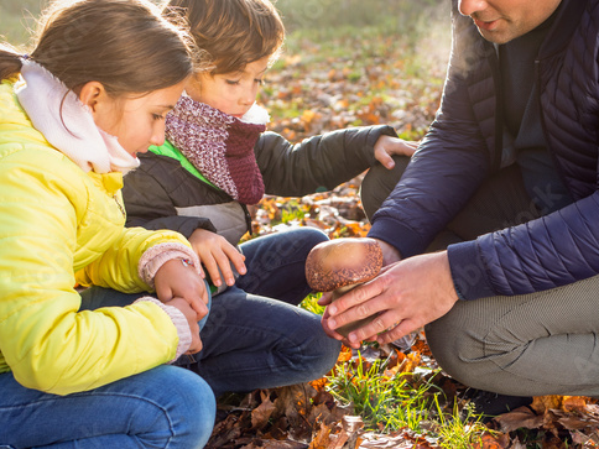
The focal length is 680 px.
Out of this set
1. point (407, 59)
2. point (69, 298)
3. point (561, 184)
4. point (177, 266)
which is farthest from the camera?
point (407, 59)

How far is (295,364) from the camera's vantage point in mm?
2344

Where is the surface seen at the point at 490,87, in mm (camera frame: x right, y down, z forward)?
(721, -511, 2565)

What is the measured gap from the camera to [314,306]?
314 centimetres

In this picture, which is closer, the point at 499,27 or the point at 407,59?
the point at 499,27

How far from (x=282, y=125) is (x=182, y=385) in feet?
15.4

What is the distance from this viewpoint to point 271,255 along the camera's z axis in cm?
275

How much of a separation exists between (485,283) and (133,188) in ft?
4.16

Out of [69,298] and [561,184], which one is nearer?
[69,298]

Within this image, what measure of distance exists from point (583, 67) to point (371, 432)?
137cm

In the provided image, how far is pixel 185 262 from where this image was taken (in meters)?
2.08

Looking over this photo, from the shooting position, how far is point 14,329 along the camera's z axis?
1547 millimetres

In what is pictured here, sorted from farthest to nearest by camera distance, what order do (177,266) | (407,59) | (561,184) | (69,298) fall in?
1. (407,59)
2. (561,184)
3. (177,266)
4. (69,298)

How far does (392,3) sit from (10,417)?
63.4 ft

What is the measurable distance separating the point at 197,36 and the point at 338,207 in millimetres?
1980

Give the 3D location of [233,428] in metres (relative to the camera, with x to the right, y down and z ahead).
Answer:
(-0.23, 0.73, 2.37)

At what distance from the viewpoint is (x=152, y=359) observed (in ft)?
5.69

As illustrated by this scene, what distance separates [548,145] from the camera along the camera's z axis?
2379mm

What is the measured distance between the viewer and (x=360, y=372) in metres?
2.57

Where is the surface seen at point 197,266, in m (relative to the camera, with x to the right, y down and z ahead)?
(-0.31, 0.13, 2.11)

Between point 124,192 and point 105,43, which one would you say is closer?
point 105,43

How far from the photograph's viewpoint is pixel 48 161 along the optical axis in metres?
1.68

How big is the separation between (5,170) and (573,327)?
1763mm
